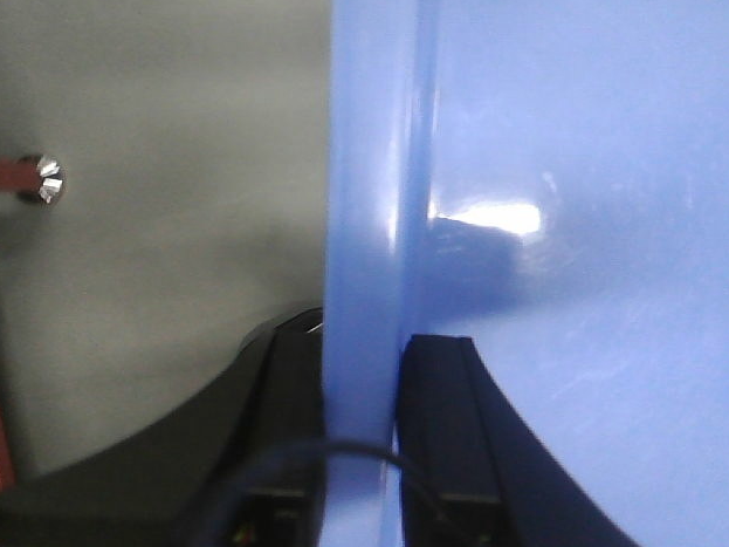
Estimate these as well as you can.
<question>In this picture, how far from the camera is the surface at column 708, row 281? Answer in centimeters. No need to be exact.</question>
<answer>16 centimeters.</answer>
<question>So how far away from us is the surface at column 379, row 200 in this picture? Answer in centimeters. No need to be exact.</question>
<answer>10 centimeters.</answer>
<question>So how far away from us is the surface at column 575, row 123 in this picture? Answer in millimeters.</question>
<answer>153 millimeters.</answer>
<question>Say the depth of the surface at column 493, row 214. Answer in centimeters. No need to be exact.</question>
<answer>16 centimeters.</answer>
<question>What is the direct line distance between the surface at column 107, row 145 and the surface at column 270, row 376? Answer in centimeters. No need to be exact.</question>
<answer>105 centimeters.</answer>
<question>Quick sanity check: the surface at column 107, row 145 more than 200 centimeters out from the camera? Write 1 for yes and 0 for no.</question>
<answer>0</answer>
